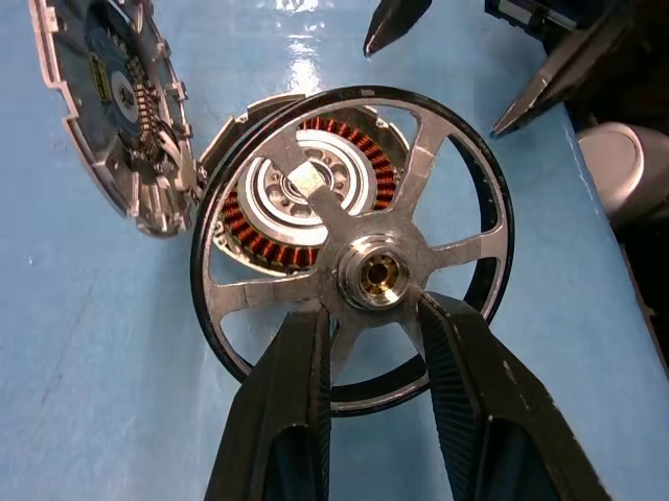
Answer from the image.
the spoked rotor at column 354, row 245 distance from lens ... 10 cm
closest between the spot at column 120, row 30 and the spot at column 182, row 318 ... the spot at column 120, row 30
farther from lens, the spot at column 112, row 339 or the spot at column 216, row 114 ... the spot at column 216, row 114
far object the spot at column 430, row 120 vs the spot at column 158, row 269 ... the spot at column 158, row 269
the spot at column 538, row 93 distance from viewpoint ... 17 cm
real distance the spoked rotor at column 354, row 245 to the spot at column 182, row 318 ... 11 cm
